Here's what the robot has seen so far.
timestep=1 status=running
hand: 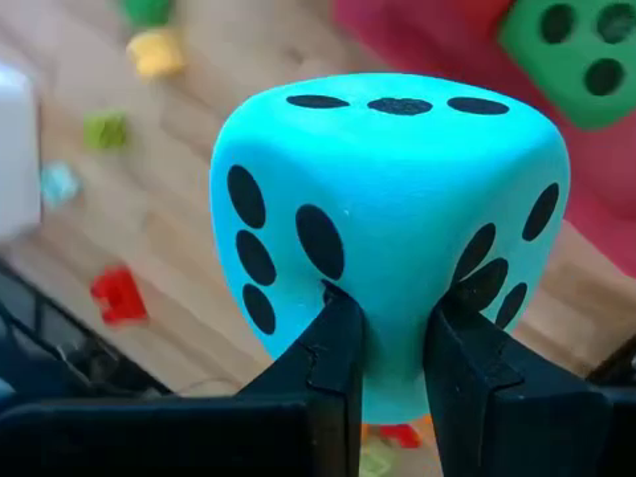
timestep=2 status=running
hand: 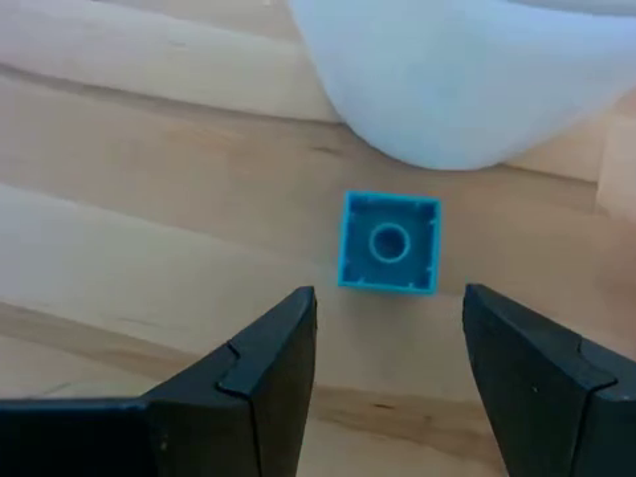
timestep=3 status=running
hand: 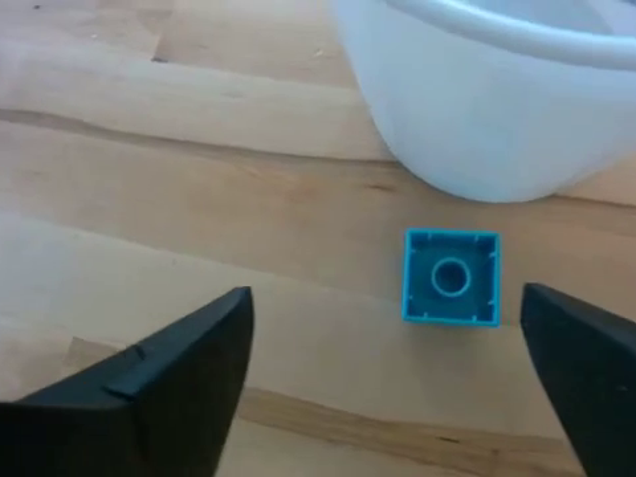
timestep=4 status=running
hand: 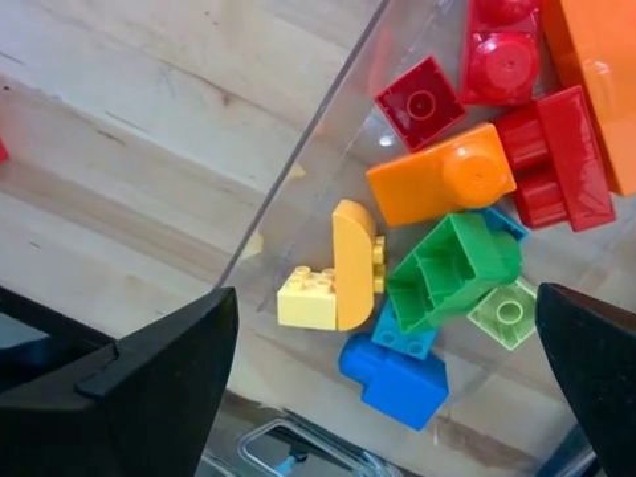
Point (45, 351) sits 0.320 meters from the camera.
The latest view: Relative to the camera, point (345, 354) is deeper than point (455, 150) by 0.068 meters.
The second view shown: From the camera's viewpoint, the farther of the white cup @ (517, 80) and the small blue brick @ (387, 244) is the small blue brick.
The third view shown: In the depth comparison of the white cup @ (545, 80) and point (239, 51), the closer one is the white cup @ (545, 80).
